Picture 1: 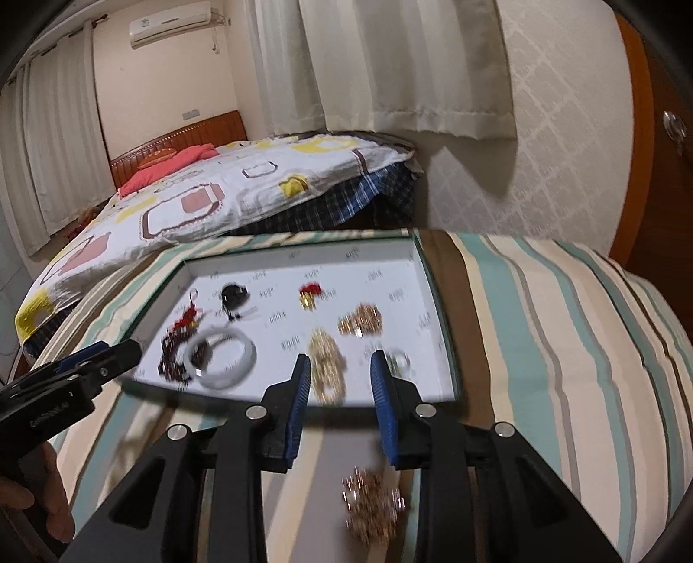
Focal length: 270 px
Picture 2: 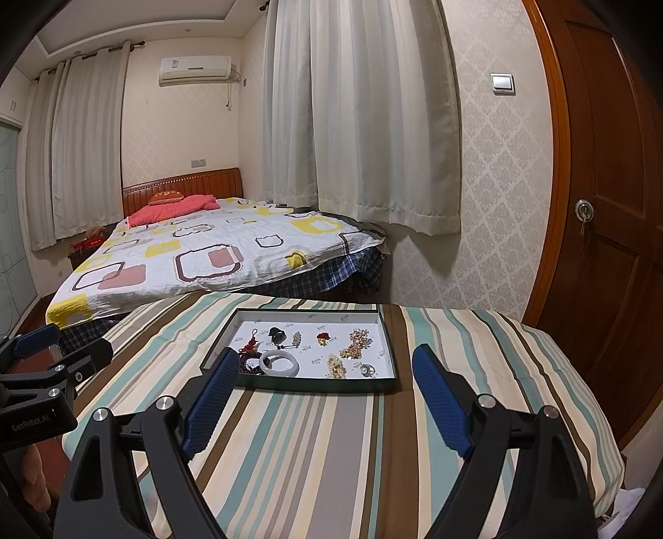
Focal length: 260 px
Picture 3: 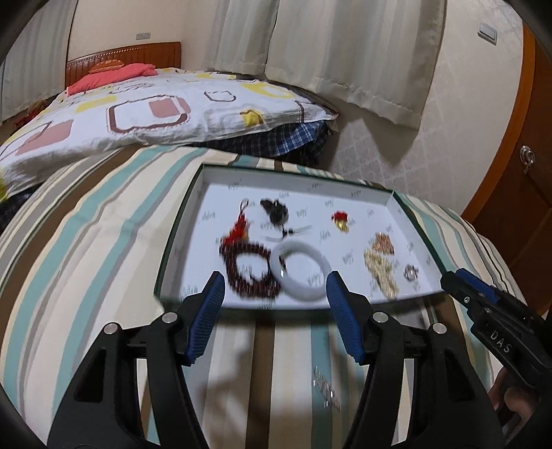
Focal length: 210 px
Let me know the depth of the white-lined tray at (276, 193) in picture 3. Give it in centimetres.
32cm.
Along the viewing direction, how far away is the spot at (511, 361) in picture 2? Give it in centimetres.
41cm.
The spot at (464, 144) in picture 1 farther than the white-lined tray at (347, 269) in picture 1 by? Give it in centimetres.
33cm.
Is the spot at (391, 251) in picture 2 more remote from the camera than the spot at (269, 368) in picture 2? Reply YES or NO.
YES.
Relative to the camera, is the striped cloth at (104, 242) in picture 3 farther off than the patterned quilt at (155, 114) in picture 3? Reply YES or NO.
NO.
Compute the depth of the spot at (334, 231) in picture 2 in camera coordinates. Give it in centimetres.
116cm.
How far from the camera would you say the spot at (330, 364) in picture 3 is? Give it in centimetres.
15cm.
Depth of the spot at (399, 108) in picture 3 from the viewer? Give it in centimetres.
59cm.
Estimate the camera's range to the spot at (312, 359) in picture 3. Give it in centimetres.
15cm.
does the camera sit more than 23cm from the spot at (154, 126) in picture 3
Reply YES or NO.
YES.
